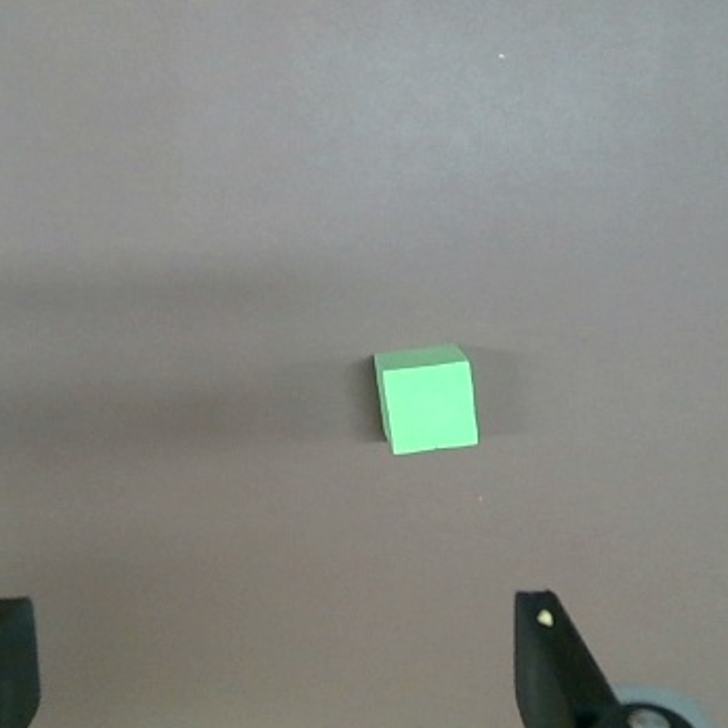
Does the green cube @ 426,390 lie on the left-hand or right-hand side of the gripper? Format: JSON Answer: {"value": "right"}
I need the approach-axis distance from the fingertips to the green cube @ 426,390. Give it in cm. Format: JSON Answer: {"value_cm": 38.2}
